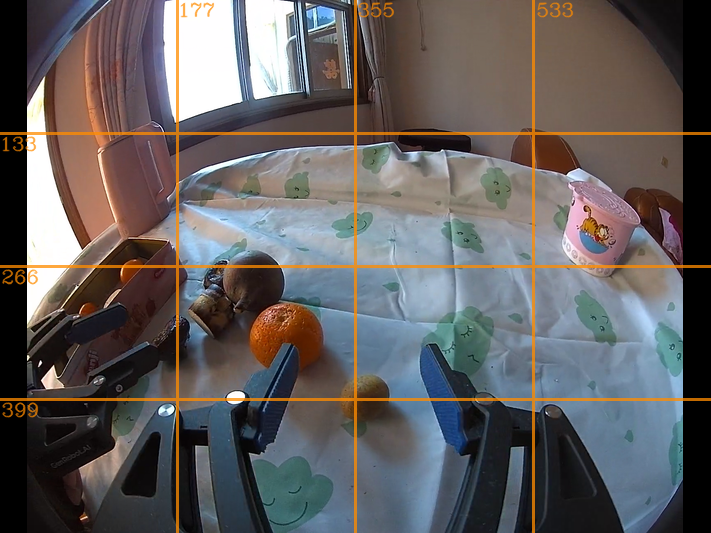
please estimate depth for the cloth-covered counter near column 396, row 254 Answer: Approximately 23.4 cm
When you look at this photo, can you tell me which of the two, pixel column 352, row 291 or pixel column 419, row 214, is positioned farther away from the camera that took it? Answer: Pixel column 419, row 214
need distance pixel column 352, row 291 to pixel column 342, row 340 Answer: Approximately 4.8 cm
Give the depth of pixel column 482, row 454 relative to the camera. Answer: Approximately 4.9 cm
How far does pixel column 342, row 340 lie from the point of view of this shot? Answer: Approximately 16.9 cm
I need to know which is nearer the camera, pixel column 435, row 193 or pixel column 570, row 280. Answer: Pixel column 570, row 280
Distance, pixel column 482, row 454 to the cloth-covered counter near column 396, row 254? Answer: Approximately 19.8 cm
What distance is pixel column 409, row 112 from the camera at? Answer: Approximately 198.6 cm
